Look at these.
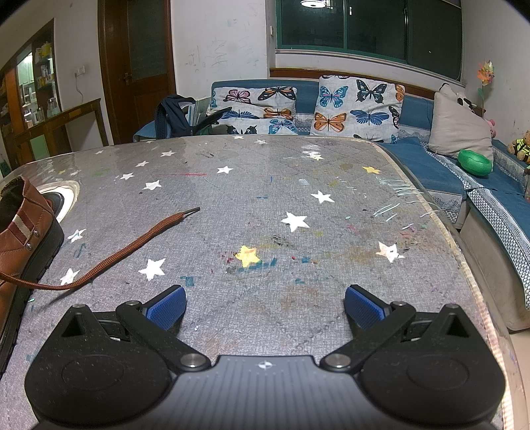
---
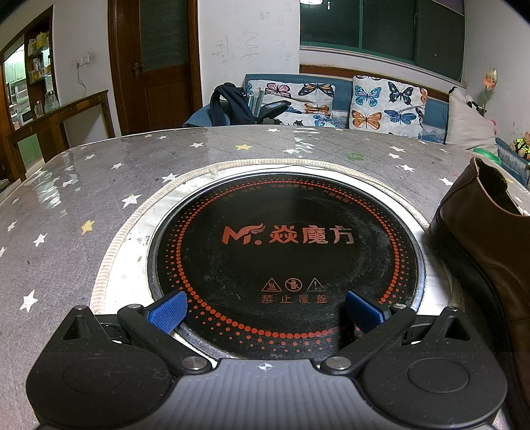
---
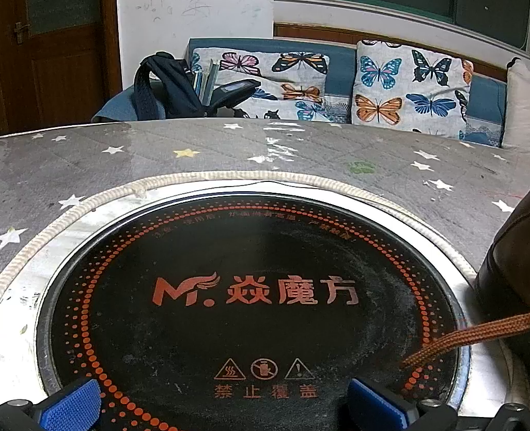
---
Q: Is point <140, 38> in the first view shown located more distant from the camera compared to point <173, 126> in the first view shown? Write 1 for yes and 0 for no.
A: 1
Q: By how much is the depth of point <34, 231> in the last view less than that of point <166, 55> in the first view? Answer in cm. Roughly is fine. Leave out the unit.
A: 129
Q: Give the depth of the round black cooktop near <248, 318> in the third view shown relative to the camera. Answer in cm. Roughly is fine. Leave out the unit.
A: 18
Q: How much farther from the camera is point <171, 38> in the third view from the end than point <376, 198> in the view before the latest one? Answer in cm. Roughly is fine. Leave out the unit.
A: 118
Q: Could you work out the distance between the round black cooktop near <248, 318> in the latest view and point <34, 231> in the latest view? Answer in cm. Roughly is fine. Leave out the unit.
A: 17
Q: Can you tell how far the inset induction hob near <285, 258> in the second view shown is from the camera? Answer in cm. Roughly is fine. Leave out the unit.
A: 18
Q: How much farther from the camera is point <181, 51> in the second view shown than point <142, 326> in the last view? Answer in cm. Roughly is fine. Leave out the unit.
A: 145
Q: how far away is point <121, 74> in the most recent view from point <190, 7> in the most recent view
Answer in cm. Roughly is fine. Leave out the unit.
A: 50
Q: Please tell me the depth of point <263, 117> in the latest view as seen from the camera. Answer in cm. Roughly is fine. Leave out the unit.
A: 154
